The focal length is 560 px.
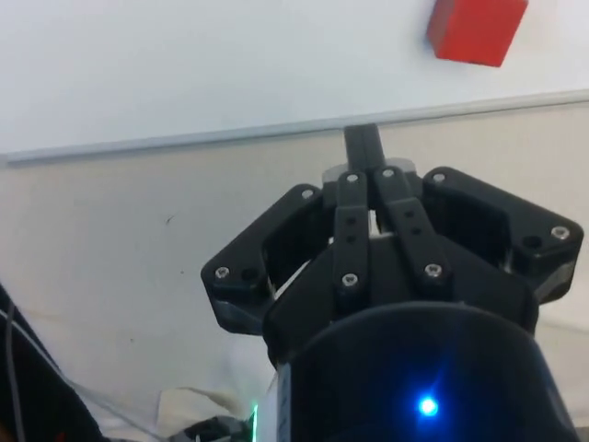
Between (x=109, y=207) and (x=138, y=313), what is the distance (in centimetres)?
16.6

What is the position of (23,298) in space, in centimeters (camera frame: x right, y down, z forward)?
(-32.5, 8.1, 67.4)

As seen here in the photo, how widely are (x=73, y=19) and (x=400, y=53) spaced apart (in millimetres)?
259

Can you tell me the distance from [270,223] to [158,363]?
0.625m

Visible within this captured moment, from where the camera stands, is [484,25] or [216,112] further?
[216,112]

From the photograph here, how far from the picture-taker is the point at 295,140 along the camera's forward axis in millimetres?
514

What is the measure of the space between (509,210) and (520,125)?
368 mm

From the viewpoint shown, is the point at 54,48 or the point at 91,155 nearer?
the point at 54,48

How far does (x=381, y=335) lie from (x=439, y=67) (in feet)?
1.280

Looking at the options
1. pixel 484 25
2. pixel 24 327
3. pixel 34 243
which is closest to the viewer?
pixel 484 25

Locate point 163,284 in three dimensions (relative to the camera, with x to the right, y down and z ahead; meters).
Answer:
(-0.154, 0.063, 0.651)

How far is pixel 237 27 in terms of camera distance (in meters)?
0.440

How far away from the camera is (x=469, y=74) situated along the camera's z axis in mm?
462

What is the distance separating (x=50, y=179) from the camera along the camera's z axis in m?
0.553

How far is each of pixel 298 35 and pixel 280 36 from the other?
0.048 feet

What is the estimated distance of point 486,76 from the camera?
18.24 inches

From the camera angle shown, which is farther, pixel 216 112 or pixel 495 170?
pixel 495 170

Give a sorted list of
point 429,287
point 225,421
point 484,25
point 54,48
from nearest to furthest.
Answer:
point 429,287 < point 484,25 < point 54,48 < point 225,421

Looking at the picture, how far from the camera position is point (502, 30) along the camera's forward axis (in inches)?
15.33

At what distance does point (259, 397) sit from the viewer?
0.787 metres

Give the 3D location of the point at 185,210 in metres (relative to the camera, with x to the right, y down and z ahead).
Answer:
(-0.114, -0.021, 0.576)

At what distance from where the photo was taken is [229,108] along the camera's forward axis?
48.9 cm

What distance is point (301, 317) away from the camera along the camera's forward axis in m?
0.137
